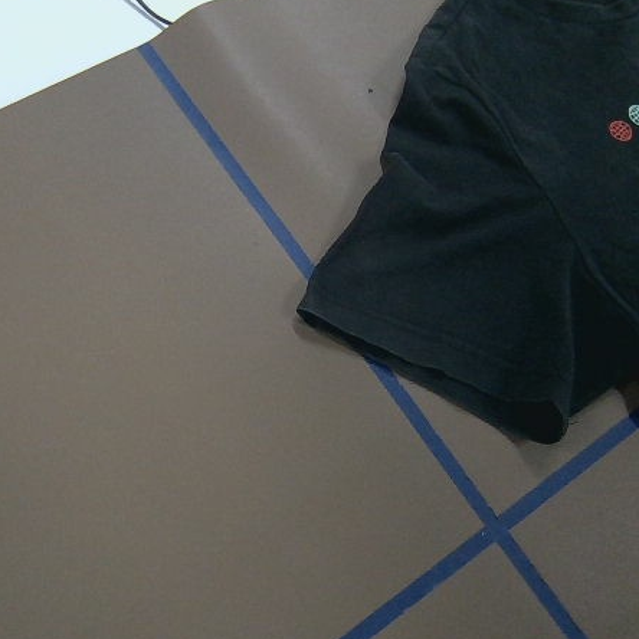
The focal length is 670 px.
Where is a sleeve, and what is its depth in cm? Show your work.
Position in the image: (458, 281)
Opposite edges: (369, 195), (628, 335)
Apparent span = √((628 − 369)² + (335 − 195)²) = 294 px
True span ≈ 18.7 cm
Depth = focal length × true span ÷ apparent span = 670 × 18.7 ÷ 294 = 42.6 cm
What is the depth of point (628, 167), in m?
0.478
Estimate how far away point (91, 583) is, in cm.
36.6
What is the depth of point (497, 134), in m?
0.468
